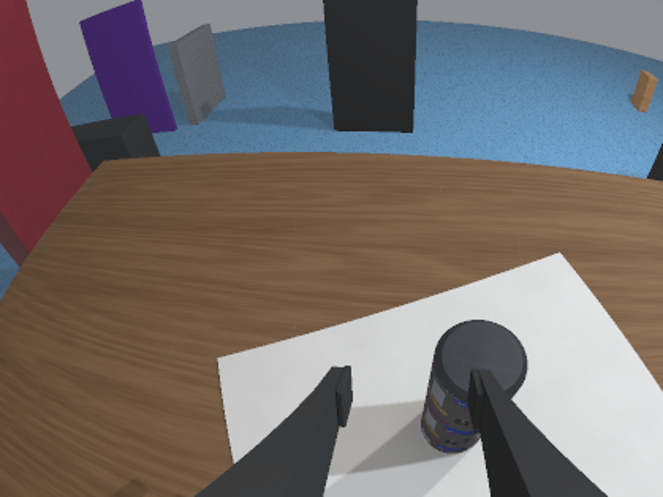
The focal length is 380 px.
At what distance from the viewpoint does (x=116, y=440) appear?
303 millimetres

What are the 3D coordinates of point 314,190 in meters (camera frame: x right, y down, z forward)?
(-0.025, -0.079, 0.517)

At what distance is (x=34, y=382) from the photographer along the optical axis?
35.4 centimetres

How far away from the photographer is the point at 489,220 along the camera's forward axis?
437mm

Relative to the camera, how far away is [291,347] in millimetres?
354

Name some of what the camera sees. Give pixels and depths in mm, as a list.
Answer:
- can [453,380]: 177 mm

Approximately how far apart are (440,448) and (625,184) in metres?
0.50

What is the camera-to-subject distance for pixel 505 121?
195.6 centimetres

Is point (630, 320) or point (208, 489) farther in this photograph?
point (630, 320)

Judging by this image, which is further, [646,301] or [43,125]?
[43,125]

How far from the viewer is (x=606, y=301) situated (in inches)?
13.01

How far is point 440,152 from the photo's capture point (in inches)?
69.84

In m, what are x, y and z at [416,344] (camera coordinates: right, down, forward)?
(0.078, 0.090, 0.338)

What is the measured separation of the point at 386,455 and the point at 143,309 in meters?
0.32

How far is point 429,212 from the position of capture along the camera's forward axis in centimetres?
45.9

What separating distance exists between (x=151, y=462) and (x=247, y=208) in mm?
339

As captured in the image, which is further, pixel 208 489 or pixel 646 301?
pixel 646 301

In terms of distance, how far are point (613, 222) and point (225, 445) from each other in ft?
1.75
